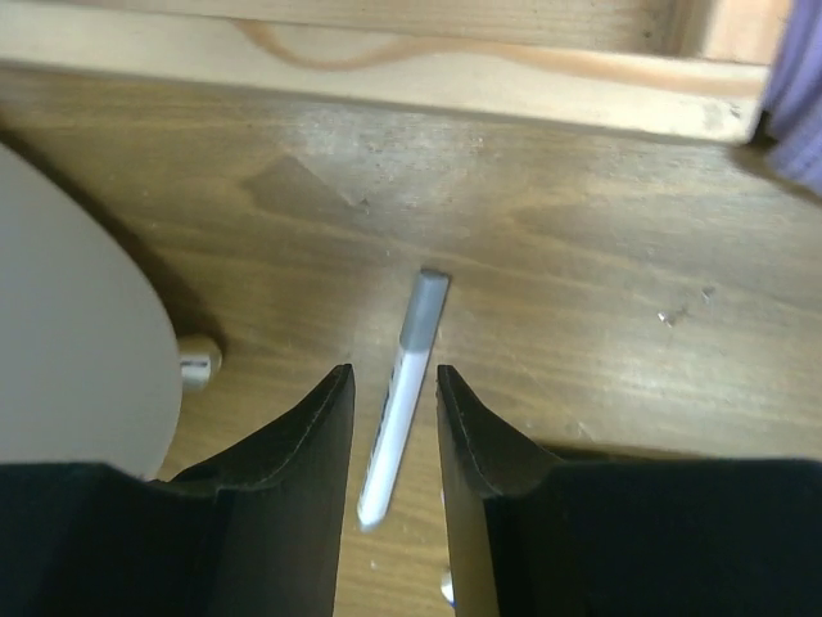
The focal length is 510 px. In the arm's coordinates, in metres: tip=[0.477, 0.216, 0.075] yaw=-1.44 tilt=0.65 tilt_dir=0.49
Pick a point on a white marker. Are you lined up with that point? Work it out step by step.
White marker: at (418, 334)
Going straight down, the gripper lands at: (430, 330)
Error right in the picture ~ -0.005 m
Error up in the picture ~ -0.002 m
Picture right, in the arm's axes = (cos(yaw), sin(yaw)) = (cos(-1.44), sin(-1.44)) = (0.130, -0.991)
Picture up, in the arm's axes = (-sin(yaw), cos(yaw)) = (0.991, 0.130)
Move = error right * picture right + error up * picture up = -0.005 * (0.130, -0.991) + (-0.002) * (0.991, 0.130) = (-0.003, 0.005) m
New position = tip + move = (0.477, 0.216) + (-0.003, 0.005) = (0.474, 0.221) m
Length of the move = sqrt((-0.003)**2 + 0.005**2) = 0.006 m
Lined up (within 0.02 m)? 0.006 < 0.02, so yes
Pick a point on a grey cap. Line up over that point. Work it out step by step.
Grey cap: at (427, 302)
Going straight down, the gripper lands at: (430, 330)
Error right in the picture ~ -0.002 m
Error up in the picture ~ 0.011 m
Picture right, in the arm's axes = (cos(yaw), sin(yaw)) = (cos(-1.44), sin(-1.44)) = (0.130, -0.991)
Picture up, in the arm's axes = (-sin(yaw), cos(yaw)) = (0.991, 0.130)
Move = error right * picture right + error up * picture up = -0.002 * (0.130, -0.991) + 0.011 * (0.991, 0.130) = (0.011, 0.003) m
New position = tip + move = (0.477, 0.216) + (0.011, 0.003) = (0.488, 0.219) m
Length of the move = sqrt(0.011**2 + 0.003**2) = 0.011 m
Lined up already (within 0.02 m)? 0.011 < 0.02, so yes
